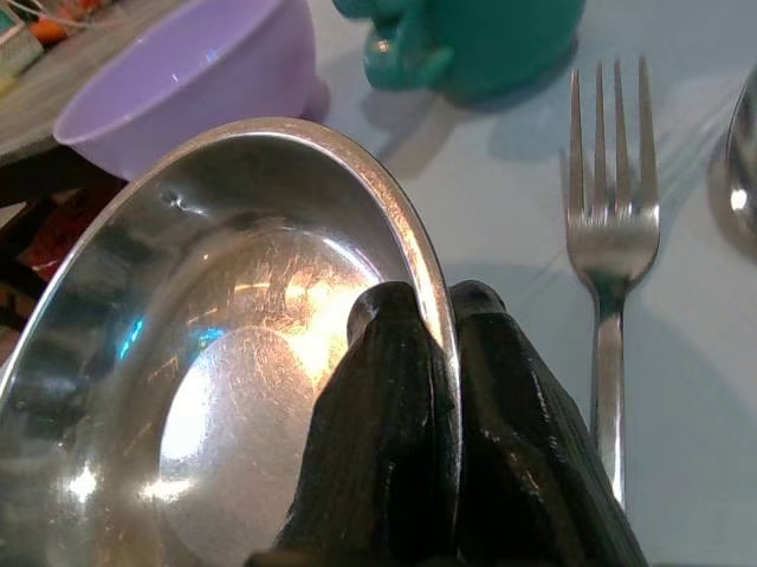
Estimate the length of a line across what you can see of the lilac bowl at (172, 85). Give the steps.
Real span ≈ 13.3 cm
Edges: (54, 131), (312, 33)
Span in pixels = √((312 − 54)² + (131 − 33)²) = 276 px
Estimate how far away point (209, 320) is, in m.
0.158
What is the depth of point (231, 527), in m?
0.127
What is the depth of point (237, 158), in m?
0.131
